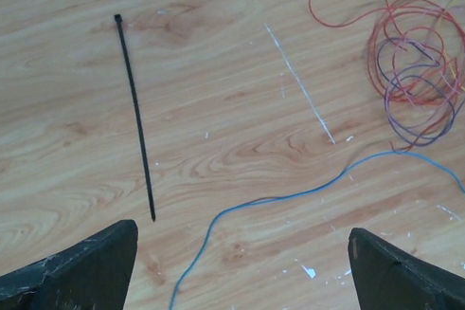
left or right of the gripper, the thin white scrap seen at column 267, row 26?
Right
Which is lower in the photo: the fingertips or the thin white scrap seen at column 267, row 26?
The fingertips
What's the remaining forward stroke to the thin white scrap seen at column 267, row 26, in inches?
13.9 inches
